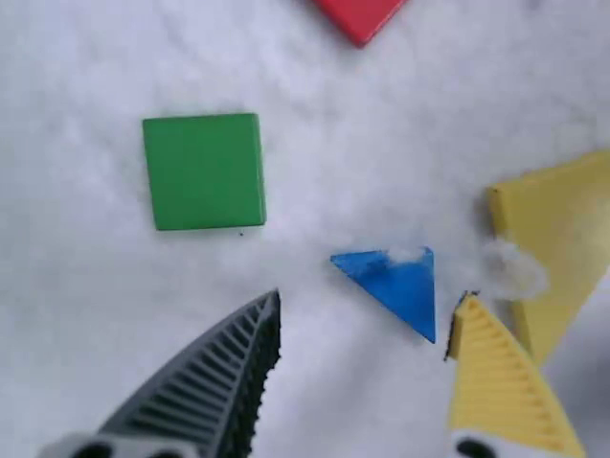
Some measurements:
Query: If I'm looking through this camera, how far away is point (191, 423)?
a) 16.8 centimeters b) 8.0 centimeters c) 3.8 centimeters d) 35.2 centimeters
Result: b)
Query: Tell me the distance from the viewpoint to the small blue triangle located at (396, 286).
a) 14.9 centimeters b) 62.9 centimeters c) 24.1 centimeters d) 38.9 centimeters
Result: a)
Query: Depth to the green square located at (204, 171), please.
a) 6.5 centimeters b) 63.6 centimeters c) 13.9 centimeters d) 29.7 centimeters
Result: c)
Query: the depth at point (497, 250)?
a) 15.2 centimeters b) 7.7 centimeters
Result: a)
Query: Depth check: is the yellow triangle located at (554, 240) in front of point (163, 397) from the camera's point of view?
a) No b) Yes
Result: a)
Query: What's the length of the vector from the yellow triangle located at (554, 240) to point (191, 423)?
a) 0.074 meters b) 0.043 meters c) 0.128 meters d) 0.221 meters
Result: c)
